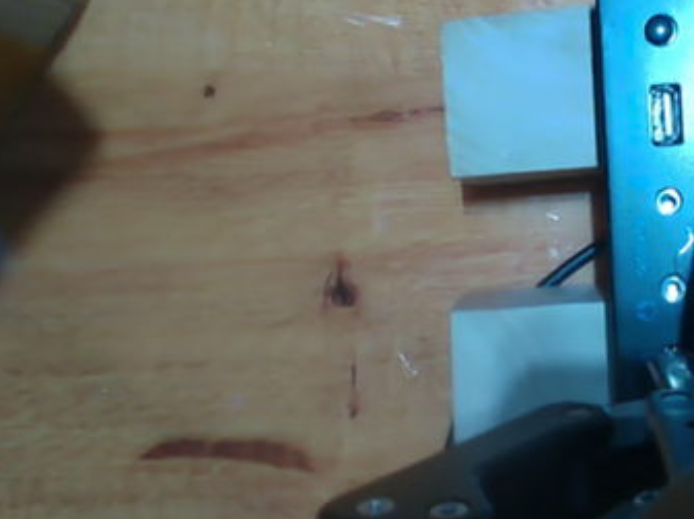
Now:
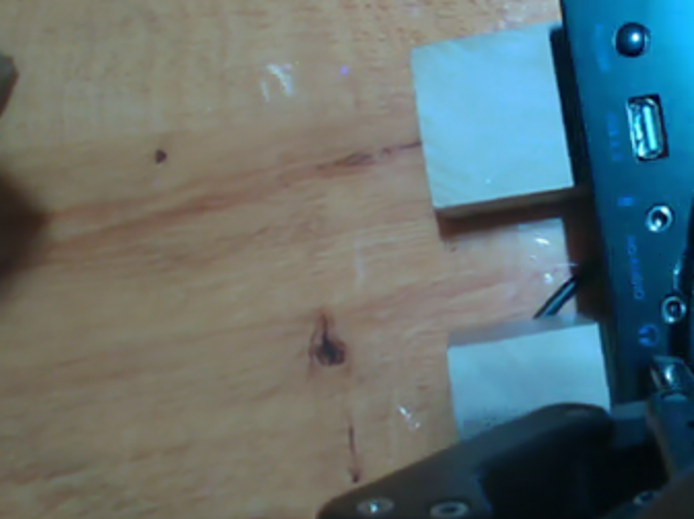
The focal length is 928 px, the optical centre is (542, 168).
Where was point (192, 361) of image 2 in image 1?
[218, 284]
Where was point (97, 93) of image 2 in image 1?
[158, 26]
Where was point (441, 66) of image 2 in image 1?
[467, 41]
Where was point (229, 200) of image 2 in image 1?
[267, 140]
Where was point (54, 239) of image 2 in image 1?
[106, 157]
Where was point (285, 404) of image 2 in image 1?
[297, 335]
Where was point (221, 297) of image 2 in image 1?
[250, 229]
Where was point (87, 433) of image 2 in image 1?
[118, 337]
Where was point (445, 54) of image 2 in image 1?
[473, 30]
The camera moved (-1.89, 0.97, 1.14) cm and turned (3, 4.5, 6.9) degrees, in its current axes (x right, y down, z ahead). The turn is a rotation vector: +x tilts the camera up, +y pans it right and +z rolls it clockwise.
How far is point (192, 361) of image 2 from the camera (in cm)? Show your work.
Match in image 1: (218, 284)
Lens distortion: small
Without the rotation = (218, 284) rotated by (-3, -4.5, -6.9) degrees = (151, 382)
Shift in x = 151 - 192 = -41 px
Pixels from centre = 151 - 542 = -391 px
Depth = (focal length * move right - pixels from centre * move ahead) / shift = (928 * (-1.89) - (-391) * 1.14) / (-41) = (-1753.92 - (-445.74)) / (-41) = -1308.18 / (-41) = 31.9 cm
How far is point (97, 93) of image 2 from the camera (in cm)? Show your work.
Match in image 1: (158, 26)
Lens distortion: small
Without the rotation = (158, 26) rotated by (-3, -4.5, -6.9) degrees = (60, 124)
Shift in x = 60 - 97 = -37 px
Pixels from centre = 60 - 542 = -482 px
Depth = (focal length * move right - pixels from centre * move ahead) / shift = (928 * (-1.89) - (-482) * 1.14) / (-37) = (-1753.92 - (-549.48)) / (-37) = -1204.44 / (-37) = 32.6 cm
